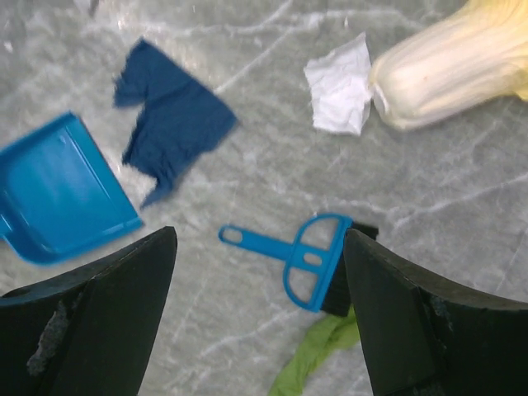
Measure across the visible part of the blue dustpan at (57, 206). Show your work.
True size ≈ 12.2 cm
Opposite edges: (20, 140), (83, 251)
Size in pixels = sqrt((83 - 20)^2 + (251 - 140)^2) = 128 px
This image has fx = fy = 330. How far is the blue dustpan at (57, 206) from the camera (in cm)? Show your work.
Distance = focal length * true size / size in pixels = 330 * 12.2 / 128 = 31.5 cm
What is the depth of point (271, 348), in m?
0.36
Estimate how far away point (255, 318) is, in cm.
34.9
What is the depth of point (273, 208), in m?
0.33
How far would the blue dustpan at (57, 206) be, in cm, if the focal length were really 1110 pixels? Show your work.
Distance = focal length * true size / size in pixels = 1110 * 12.2 / 128 = 105.8 cm
